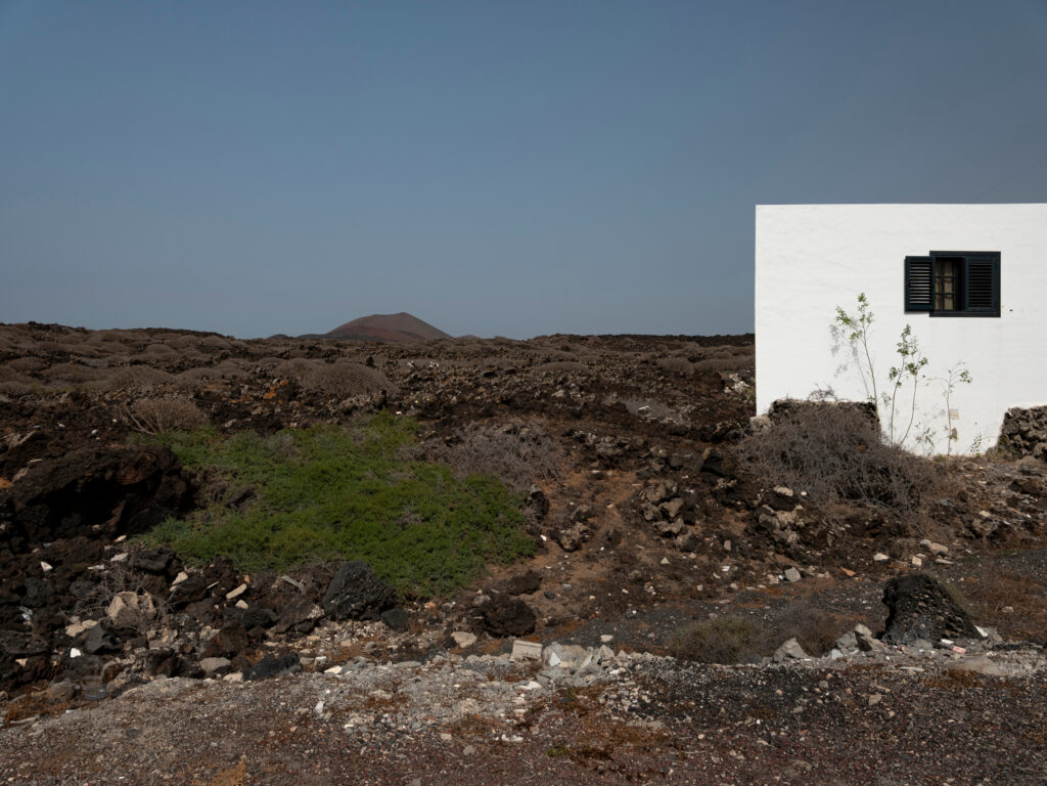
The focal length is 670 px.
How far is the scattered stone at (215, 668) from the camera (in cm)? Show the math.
Opposite edges: (200, 668), (231, 662)
Actual size: about 24.1 cm
Size in pixels = sqrt((231 - 200)^2 + (668 - 662)^2) = 32 px
Depth = focal length * actual size / size in pixels = 670 * 24.1 / 32 = 504.6 cm
